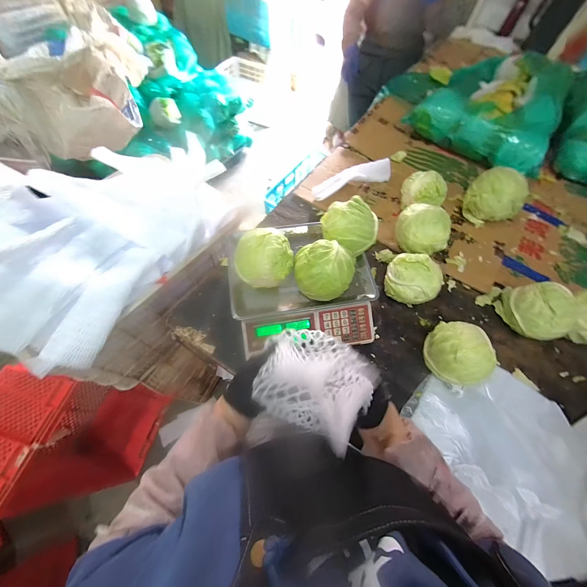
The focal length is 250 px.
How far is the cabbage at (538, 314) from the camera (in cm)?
66.1
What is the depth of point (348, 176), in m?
0.837
